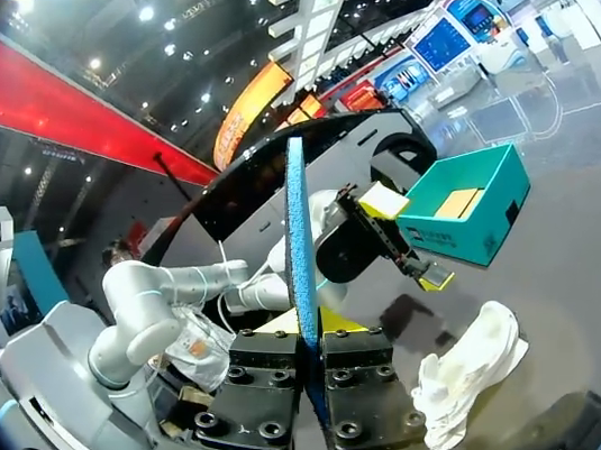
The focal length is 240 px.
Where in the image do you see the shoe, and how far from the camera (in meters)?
(469, 373), 0.189 meters

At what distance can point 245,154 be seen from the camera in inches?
103.99

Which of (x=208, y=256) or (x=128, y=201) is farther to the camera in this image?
(x=128, y=201)

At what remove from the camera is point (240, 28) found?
4.32 m

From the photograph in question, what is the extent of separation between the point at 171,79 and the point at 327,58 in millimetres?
4832

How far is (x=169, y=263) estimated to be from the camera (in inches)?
101.50

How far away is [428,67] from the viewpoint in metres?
5.37

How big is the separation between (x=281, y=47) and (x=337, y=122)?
503.2cm

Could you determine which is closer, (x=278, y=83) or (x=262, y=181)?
(x=262, y=181)

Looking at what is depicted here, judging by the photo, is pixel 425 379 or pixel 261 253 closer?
pixel 425 379

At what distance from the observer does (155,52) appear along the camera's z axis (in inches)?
135.50

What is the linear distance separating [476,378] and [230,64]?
7101 mm

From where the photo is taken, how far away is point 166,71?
13.303 ft

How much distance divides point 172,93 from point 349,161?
16.566 ft

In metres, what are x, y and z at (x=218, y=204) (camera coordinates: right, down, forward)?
(-0.972, -0.237, 2.708)

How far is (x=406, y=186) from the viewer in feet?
2.96

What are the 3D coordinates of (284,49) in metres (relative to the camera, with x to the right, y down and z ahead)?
(-0.522, -5.122, 5.618)

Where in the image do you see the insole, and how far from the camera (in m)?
(297, 245), 0.101 m

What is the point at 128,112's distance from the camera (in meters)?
4.17
